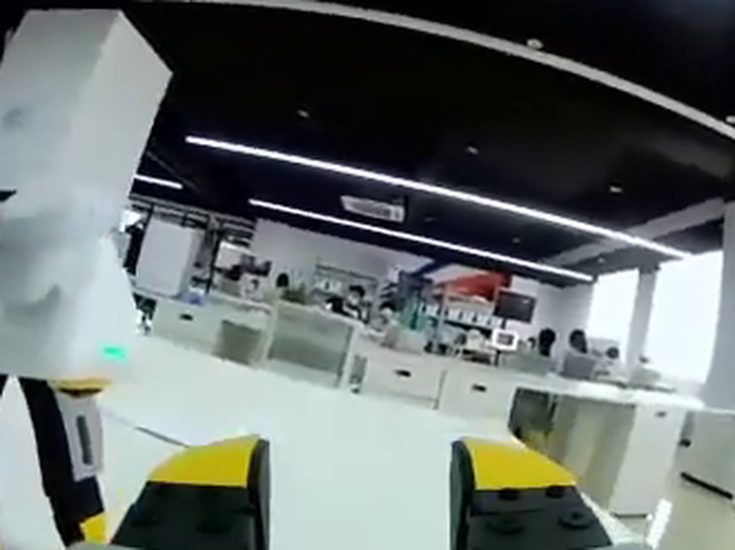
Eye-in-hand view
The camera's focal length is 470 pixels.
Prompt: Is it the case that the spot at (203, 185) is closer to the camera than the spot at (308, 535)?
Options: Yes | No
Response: No

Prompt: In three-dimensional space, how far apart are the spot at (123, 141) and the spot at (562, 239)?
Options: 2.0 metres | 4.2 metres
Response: 4.2 metres

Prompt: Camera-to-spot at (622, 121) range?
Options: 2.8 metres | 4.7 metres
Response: 2.8 metres

